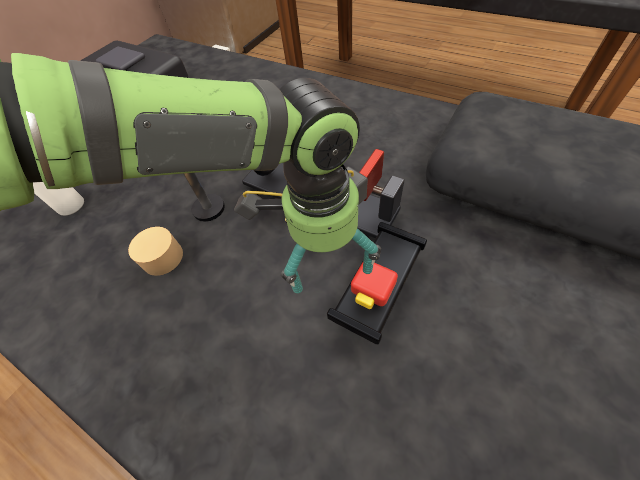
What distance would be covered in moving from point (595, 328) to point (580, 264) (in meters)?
0.117

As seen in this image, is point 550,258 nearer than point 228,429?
No

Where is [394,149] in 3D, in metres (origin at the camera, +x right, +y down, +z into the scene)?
(0.176, -0.214, 0.774)

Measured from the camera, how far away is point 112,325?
0.577 meters

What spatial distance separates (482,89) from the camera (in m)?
2.169

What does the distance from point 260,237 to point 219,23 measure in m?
2.575

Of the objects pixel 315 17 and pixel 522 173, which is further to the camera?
pixel 315 17

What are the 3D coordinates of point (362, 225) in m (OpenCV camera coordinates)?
(0.082, -0.028, 0.628)

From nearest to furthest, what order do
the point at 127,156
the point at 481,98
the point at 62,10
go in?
the point at 127,156 < the point at 481,98 < the point at 62,10

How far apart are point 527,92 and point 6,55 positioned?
131.27 inches

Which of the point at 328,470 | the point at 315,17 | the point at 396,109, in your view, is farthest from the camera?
the point at 315,17

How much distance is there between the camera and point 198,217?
68.9cm

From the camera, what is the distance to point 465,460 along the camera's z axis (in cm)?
42.9

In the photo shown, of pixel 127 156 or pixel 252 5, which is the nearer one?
pixel 127 156

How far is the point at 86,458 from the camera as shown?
1.148 metres

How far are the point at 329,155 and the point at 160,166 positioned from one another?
12.3 cm

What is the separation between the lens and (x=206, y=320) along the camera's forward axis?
568mm

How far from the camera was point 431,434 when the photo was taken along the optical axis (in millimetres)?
448

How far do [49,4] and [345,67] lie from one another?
201.6 cm

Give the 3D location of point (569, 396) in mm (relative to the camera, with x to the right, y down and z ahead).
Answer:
(351, 220, 461)

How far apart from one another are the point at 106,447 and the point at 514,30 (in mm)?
3395

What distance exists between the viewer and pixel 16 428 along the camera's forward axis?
1.221 metres

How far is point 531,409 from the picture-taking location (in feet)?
1.494
